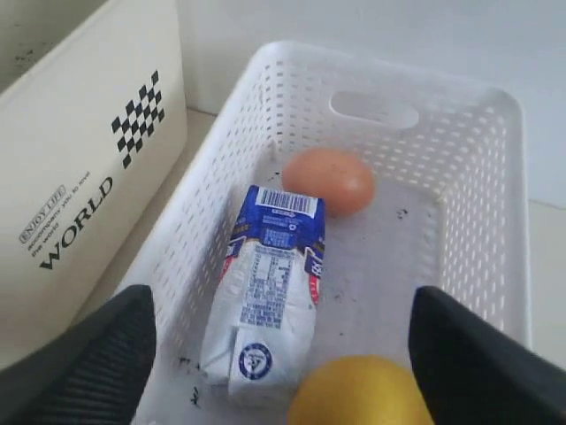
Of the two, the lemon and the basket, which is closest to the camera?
the lemon
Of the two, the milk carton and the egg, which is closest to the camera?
the milk carton
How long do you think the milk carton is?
about 10.1 cm
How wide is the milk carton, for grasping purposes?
about 4.7 cm
